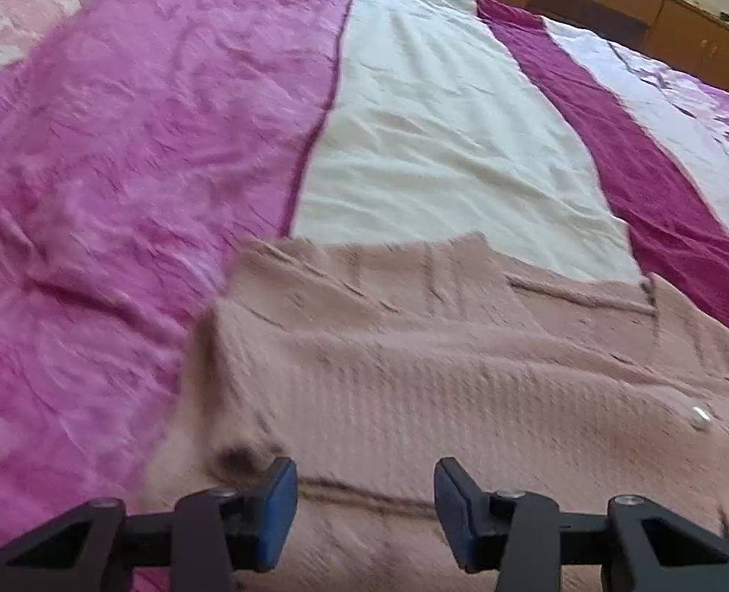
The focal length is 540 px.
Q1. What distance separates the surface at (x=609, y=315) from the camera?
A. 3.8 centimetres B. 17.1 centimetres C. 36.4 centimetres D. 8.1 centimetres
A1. C.

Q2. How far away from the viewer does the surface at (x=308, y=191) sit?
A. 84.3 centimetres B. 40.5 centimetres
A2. B.

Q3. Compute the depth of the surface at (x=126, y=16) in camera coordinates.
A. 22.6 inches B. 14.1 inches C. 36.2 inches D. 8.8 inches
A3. A.

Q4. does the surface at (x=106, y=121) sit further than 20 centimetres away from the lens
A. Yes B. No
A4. A.

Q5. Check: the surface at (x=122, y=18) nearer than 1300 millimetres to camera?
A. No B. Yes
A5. B.

